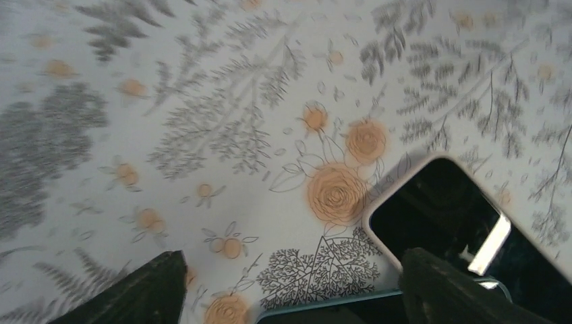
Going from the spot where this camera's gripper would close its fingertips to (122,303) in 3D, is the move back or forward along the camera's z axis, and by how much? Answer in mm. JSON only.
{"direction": "back", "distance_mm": 32}

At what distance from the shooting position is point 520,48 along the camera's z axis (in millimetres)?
210

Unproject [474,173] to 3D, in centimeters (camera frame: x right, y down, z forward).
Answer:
(12.7, 0.8, 19.6)

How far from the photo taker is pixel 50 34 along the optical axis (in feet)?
0.711

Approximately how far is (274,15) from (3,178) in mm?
223

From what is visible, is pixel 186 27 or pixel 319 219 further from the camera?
pixel 186 27

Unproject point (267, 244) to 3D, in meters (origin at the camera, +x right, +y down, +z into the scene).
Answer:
(-0.013, 0.054, 0.191)

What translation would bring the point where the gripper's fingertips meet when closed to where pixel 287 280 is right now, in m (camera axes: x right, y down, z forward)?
(-0.002, 0.042, 0.092)

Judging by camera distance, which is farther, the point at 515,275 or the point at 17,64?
the point at 17,64

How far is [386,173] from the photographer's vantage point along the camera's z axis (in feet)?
0.646

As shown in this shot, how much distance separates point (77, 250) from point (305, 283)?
15.2 cm

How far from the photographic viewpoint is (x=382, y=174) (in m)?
0.197

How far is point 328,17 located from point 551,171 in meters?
0.188

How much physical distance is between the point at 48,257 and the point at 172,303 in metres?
0.163

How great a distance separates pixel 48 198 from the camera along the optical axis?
197 mm

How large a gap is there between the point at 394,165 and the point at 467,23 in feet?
0.400

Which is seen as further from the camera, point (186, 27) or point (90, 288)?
point (186, 27)

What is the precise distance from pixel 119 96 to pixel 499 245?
0.271 metres

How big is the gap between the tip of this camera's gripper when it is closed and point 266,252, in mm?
99

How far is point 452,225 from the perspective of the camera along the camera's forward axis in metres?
0.182

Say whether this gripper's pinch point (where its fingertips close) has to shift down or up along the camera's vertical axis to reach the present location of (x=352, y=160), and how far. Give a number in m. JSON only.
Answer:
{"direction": "up", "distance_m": 0.035}

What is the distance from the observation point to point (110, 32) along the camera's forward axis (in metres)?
0.216

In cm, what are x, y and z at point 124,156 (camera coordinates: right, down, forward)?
(-11.3, -0.3, 20.1)

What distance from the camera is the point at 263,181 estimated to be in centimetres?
19.7

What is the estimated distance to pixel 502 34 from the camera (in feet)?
0.695
